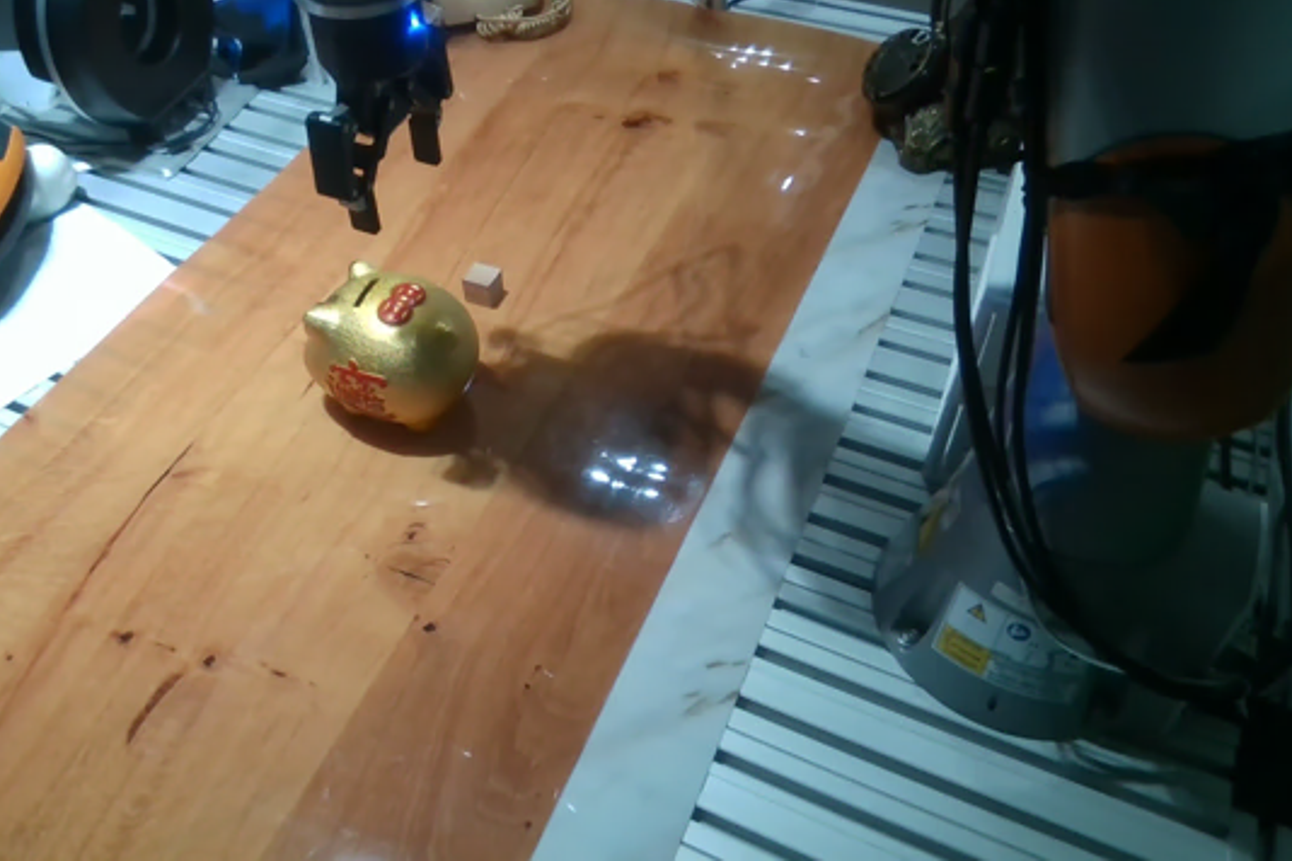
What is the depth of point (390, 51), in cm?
71.4
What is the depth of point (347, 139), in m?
0.73
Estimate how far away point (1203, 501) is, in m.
0.65
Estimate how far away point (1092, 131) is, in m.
0.48
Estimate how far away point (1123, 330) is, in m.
0.49
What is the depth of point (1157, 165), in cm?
46.4
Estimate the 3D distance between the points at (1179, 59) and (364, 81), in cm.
47.1
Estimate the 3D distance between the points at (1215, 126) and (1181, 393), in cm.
11.5
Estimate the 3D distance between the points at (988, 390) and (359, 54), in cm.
45.6
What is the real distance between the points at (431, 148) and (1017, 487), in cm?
48.1
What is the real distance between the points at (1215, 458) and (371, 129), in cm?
53.9
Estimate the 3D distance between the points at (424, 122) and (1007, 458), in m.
0.47
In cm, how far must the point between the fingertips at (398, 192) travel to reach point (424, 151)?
4.3
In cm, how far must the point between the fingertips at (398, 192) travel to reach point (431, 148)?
4.5
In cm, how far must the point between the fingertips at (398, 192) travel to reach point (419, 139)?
4.7
